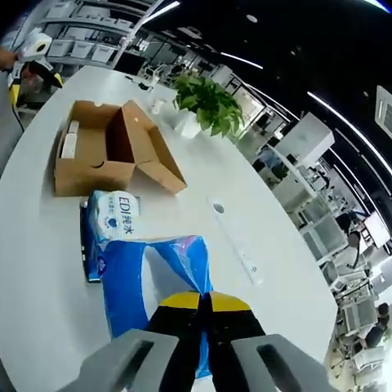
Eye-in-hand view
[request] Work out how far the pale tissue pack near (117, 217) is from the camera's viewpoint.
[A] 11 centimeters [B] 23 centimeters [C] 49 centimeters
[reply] [B]
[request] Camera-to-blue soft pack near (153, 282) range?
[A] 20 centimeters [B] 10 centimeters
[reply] [B]
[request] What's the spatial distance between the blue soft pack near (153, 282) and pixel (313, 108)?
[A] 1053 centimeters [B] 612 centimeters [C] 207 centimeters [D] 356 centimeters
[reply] [B]
